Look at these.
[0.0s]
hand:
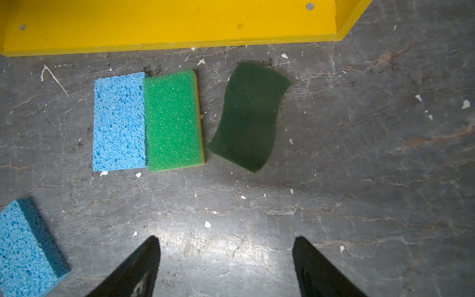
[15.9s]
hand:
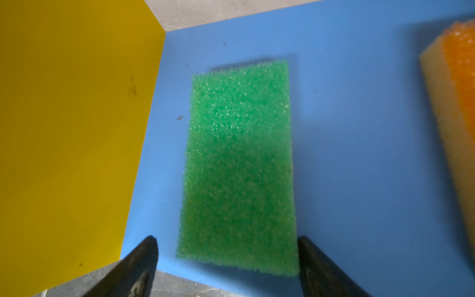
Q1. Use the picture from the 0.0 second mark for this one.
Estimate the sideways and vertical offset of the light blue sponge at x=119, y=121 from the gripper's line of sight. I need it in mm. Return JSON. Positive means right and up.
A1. {"right_mm": -140, "up_mm": 19}

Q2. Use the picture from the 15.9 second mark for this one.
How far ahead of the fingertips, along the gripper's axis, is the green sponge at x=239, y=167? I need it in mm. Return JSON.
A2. {"estimate_mm": 23}

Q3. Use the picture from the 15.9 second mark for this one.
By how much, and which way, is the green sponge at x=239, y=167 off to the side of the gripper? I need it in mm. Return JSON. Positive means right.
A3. {"right_mm": 8}

